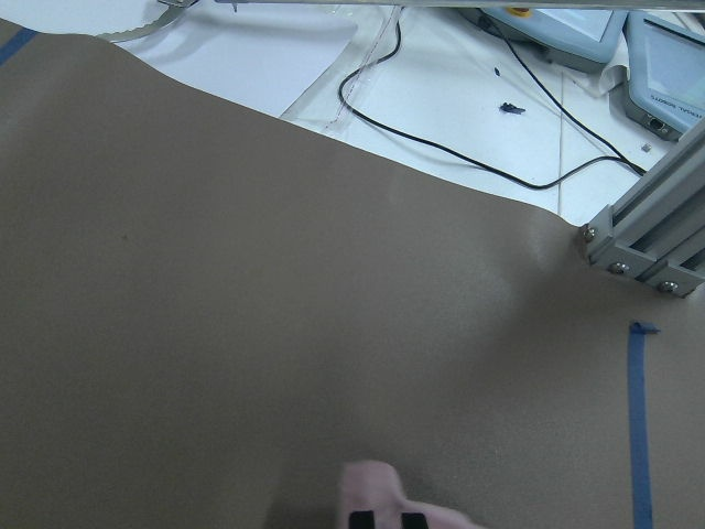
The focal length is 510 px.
Prompt: Answer this for the image: pixel (62, 230) closer to the camera than the aluminium post near (644, 236)? Answer yes or no.
Response: Yes.

Prompt: Are the camera and pixel (622, 128) separated by more than 24cm? Answer yes or no.
Response: Yes.

Prompt: How far does pixel (7, 364) lie from the point of view of this shot?
Response: About 21.1cm.

Prompt: I need the actual distance from the aluminium post near (644, 236) to pixel (622, 128), not the on-screen one.
Response: About 37.3cm.

Prompt: Pixel (184, 225) from pixel (607, 356), distance?
Response: About 24.0cm.

Prompt: In this picture, how far from the camera is pixel (184, 225)?
Response: About 26.6cm.

Prompt: What's the distance to pixel (340, 270) from the camera position?
Response: About 27.4cm.

